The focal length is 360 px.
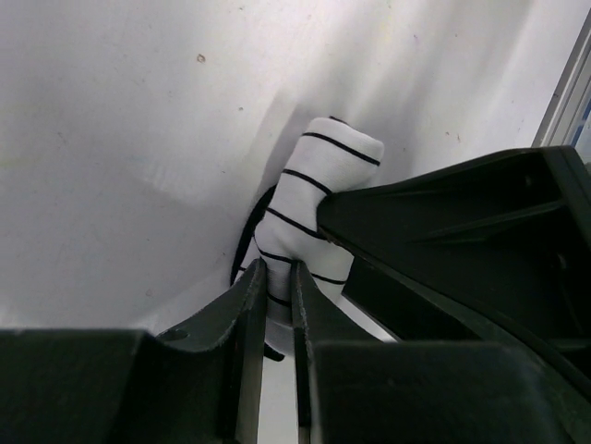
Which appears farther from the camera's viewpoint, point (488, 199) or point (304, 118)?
point (304, 118)

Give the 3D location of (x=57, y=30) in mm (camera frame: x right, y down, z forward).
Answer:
(-67, -55, 101)

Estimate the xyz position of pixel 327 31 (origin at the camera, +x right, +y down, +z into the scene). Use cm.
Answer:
(1.4, -8.3, 15.6)

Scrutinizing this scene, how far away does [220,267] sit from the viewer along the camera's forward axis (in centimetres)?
15.3

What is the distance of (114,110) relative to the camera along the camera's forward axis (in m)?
0.115

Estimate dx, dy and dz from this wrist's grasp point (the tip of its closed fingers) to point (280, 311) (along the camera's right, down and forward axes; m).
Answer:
(0.000, 0.017, -0.005)

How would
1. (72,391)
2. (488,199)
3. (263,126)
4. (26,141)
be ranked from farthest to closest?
(263,126) > (488,199) > (26,141) > (72,391)

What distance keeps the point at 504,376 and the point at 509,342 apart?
0.078 meters

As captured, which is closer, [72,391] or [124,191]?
[72,391]

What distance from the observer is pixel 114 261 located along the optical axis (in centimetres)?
12.6

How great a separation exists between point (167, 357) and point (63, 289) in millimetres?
99

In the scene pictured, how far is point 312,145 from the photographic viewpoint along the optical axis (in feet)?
0.477

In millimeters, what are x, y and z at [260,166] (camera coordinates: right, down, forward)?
(-14, -25, 152)

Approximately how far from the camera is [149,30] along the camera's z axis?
0.115 m

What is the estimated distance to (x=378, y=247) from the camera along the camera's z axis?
0.401 ft

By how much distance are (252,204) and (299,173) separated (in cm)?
2.6

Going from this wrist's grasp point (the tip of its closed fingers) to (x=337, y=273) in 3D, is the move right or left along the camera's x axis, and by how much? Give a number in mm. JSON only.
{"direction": "right", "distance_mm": 24}

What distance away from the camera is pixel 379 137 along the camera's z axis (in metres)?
0.192

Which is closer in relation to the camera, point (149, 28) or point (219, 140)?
point (149, 28)

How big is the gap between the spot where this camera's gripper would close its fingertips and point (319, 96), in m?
0.078

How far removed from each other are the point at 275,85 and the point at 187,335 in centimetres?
10.9

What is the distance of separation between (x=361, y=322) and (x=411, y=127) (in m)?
0.120

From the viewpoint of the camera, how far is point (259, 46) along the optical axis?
0.139 m

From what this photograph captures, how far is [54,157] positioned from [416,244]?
0.118 meters

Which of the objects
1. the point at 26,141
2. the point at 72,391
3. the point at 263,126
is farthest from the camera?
the point at 263,126

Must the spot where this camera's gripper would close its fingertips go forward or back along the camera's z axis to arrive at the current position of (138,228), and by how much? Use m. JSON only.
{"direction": "back", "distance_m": 0.021}

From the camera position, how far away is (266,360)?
183 millimetres
